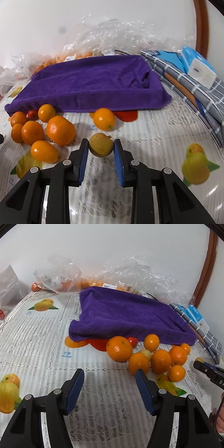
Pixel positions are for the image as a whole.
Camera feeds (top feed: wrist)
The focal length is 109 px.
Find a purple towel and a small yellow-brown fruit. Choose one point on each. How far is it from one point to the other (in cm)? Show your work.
Purple towel: at (95, 86), depth ≈ 24.5 cm
Small yellow-brown fruit: at (101, 144), depth ≈ 10.4 cm
Offset in the image plane ≈ 9.5 cm
Depth offset = 24.5 - 10.4 = 14.1 cm
Distance = √(offset in the image plane² + depth offset²) = √(9.5² + 14.1²) = 17.0 cm
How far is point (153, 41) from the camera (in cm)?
34.1
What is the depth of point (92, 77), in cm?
28.1
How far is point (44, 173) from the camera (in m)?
0.064
